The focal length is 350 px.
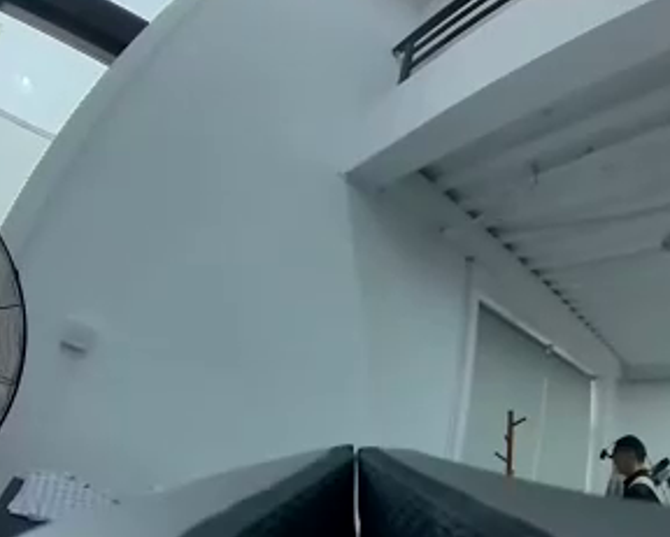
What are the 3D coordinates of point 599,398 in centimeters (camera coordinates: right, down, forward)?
(386.7, 194.8, 422.1)

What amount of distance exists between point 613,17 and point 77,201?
218.3 centimetres

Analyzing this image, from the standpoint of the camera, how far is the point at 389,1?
121.15 inches

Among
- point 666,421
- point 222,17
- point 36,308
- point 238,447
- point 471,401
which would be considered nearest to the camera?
point 36,308

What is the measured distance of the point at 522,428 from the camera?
9.714ft

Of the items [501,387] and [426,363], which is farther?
[501,387]

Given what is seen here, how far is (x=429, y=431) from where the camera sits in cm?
217.4

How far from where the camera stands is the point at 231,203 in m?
1.719

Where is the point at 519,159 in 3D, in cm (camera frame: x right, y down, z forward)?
(122.3, -73.2, 209.7)

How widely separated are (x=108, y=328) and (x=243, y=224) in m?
0.790

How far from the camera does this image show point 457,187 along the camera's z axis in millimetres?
2545

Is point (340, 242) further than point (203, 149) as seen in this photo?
Yes

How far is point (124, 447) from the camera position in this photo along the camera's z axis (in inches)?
47.88

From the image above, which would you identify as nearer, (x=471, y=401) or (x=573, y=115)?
(x=573, y=115)

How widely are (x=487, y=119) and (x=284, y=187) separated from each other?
3.630 feet

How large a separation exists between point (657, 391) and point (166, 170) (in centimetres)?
701.8

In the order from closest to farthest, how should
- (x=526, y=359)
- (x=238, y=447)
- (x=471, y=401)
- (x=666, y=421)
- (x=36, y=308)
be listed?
(x=36, y=308) < (x=238, y=447) < (x=471, y=401) < (x=526, y=359) < (x=666, y=421)

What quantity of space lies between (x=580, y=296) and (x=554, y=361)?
2.649 ft

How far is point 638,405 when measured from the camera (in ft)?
14.421

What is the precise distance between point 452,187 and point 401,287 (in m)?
0.930

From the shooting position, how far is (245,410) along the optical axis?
5.066 ft

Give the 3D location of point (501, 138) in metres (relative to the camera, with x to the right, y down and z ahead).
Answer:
(1.041, -0.826, 1.996)

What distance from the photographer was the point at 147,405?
4.298 feet
